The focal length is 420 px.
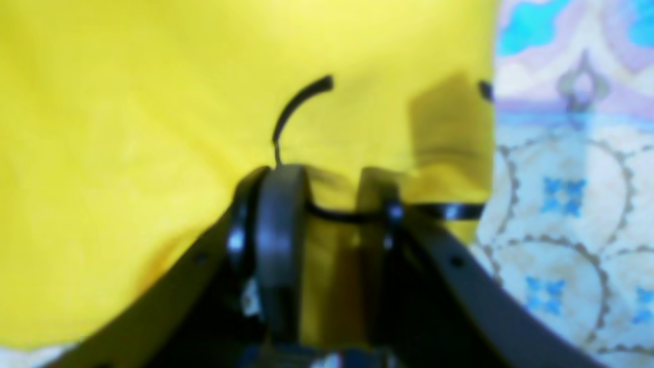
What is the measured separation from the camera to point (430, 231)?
0.296ft

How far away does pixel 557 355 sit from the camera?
5.7 cm

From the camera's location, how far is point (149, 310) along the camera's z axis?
6.9cm

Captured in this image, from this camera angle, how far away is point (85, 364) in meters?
0.056
